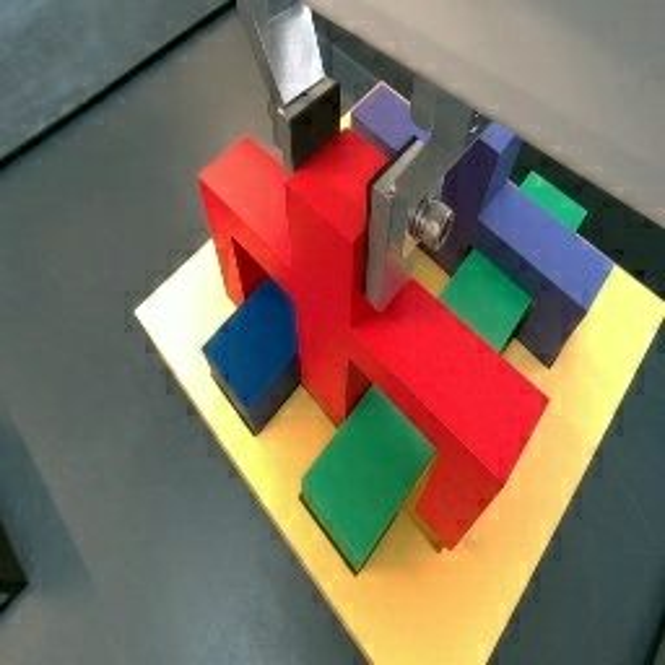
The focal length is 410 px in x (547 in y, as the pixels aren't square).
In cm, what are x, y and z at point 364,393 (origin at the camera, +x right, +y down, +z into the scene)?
(2.0, 2.3, 20.6)

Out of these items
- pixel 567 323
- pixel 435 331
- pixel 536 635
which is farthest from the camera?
pixel 536 635

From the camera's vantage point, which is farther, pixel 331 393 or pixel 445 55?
pixel 331 393

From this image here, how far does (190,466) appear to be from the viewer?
0.264 m

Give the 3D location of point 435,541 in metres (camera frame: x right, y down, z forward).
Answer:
(0.052, 0.074, 0.189)

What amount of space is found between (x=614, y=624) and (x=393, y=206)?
0.780 feet

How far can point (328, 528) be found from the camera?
0.187 metres

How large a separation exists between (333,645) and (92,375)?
213 mm

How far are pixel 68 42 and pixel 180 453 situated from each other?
324 millimetres

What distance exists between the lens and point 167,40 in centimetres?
42.0

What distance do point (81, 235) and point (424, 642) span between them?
337 mm

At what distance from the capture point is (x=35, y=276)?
0.321m

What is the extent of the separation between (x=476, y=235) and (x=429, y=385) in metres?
0.106

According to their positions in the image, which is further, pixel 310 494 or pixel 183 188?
pixel 183 188

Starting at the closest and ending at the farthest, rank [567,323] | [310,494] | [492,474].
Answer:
[492,474] < [310,494] < [567,323]

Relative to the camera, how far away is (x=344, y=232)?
0.127m

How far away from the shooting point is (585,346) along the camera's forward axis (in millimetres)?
232

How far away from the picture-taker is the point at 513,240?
0.680ft

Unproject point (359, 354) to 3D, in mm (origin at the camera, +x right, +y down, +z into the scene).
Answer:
(13, 6, 156)

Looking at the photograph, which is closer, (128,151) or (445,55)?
(445,55)

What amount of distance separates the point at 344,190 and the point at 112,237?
0.272 m

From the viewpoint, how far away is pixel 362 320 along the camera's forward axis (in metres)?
0.153

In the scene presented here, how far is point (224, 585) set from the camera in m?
0.237
